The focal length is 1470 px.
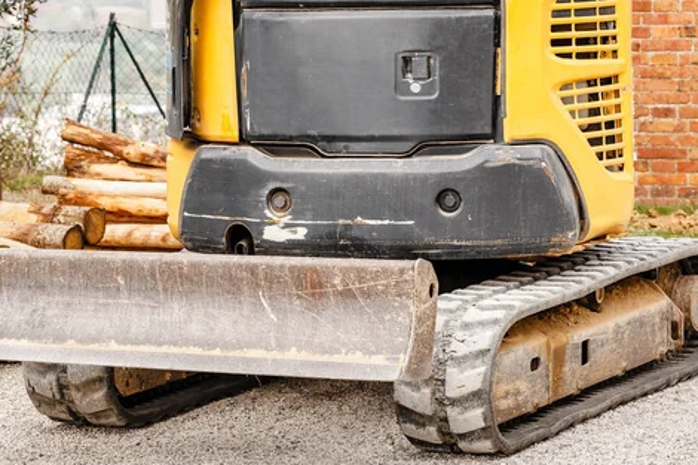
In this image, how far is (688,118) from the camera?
10.7m

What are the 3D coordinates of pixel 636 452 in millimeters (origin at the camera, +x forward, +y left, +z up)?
(5258, -1021, -781)

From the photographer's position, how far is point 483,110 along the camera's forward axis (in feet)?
16.8

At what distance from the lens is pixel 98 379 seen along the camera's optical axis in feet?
18.2

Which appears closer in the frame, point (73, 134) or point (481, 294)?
point (481, 294)

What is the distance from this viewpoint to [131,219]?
7.92 meters

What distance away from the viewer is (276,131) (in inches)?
205

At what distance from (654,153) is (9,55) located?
6513mm

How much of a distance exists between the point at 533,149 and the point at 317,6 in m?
0.91

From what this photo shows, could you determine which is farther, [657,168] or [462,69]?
[657,168]

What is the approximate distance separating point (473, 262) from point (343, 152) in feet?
2.99

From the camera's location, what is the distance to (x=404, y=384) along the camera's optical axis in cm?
504

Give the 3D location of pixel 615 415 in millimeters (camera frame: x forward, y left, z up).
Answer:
(5829, -1051, -720)

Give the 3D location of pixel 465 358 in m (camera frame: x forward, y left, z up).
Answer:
(4.93, -0.39, -0.42)

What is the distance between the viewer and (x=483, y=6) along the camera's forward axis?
5136 mm

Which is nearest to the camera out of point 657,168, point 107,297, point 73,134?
point 107,297

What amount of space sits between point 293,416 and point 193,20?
1.65 m

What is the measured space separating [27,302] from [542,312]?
196 cm

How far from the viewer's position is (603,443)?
5.38 metres

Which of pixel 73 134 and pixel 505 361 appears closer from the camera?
pixel 505 361

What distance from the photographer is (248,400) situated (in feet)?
20.4

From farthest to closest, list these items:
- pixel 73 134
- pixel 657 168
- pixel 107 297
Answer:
pixel 657 168, pixel 73 134, pixel 107 297

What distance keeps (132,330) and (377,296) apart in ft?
2.88
